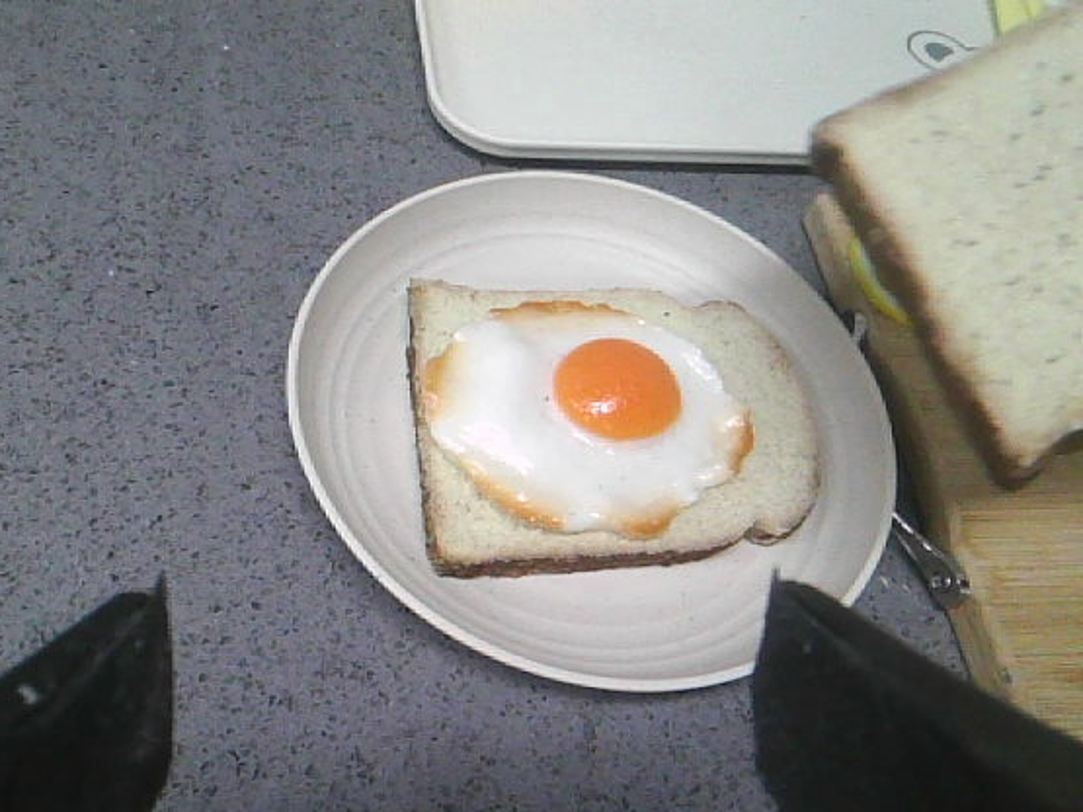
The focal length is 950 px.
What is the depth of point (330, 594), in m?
0.28
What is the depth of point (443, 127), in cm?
40.8
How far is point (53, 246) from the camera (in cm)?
34.1
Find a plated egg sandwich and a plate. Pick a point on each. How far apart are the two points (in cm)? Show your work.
Plated egg sandwich: pixel (596, 422), depth ≈ 30.3 cm
Plate: pixel (360, 389), depth ≈ 32.3 cm
Gap in the image plane ≈ 7.8 cm
Depth gap = 32.3 - 30.3 = 2.0 cm
Distance = √(gap in the image plane² + depth gap²) = √(7.8² + 2.0²) = 8.1 cm
